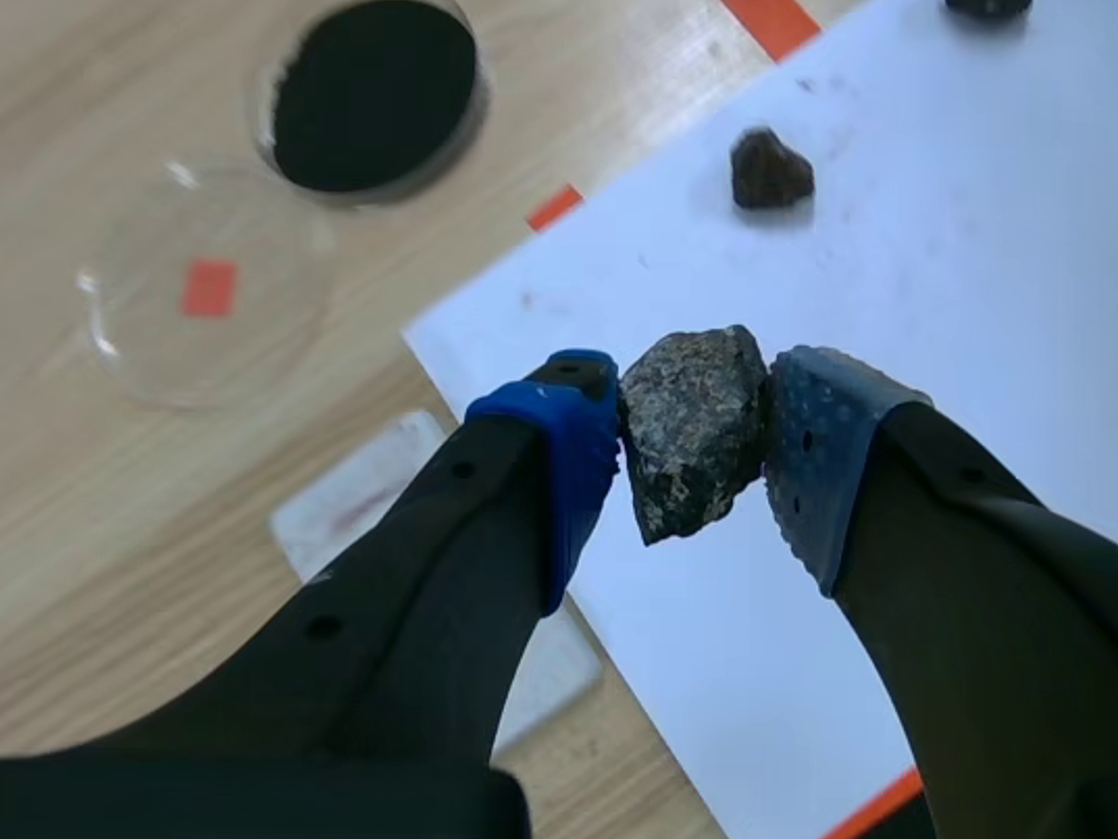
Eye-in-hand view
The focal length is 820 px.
Would the grey speckled mineral go between two walls 1 centimetre apart?
No.

From this vantage point, how far off is the grey speckled mineral?
About 13.6 centimetres.

The white paper sheet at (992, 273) is how far from the white streak plate at (359, 492)?
About 21.1 centimetres.

